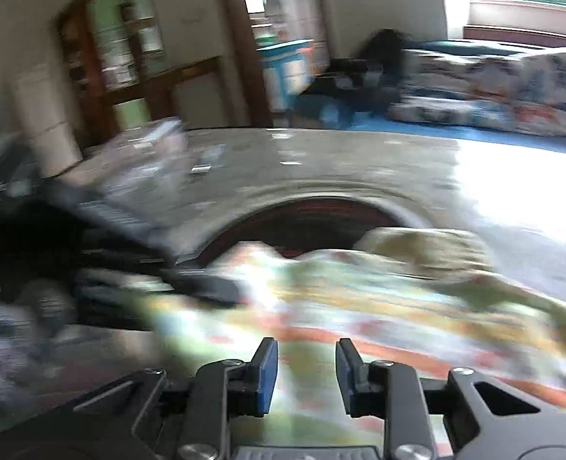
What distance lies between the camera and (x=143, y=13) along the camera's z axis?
303.2 cm

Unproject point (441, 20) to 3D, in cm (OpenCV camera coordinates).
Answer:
(85.1, -119.1, 165.7)

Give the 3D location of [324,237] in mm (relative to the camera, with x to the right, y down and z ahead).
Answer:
(41, 7, 360)

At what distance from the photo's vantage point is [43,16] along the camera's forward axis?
138.13 inches

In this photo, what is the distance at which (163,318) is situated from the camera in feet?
0.662

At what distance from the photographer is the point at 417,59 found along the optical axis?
1685 millimetres

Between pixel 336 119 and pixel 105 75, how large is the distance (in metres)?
4.055

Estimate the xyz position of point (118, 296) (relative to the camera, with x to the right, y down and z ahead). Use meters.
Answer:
(-0.106, 0.041, 0.216)

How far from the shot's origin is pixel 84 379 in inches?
9.84

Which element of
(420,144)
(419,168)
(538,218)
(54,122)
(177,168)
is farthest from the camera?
(54,122)

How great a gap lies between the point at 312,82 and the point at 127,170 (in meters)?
1.187

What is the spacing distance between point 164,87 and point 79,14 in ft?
7.982

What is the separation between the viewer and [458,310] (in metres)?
0.214

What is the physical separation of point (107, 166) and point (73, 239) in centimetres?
48.5

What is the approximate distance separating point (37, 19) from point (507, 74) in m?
5.256

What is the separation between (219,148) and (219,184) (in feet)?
0.586

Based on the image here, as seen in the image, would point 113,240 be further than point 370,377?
Yes

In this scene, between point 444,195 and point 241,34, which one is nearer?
point 444,195

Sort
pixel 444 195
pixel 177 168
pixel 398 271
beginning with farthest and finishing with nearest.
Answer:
pixel 177 168
pixel 444 195
pixel 398 271

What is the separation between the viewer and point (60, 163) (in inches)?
157.37

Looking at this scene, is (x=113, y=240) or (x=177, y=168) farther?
(x=177, y=168)

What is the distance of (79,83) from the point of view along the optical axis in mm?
4146

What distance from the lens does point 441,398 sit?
0.262 ft
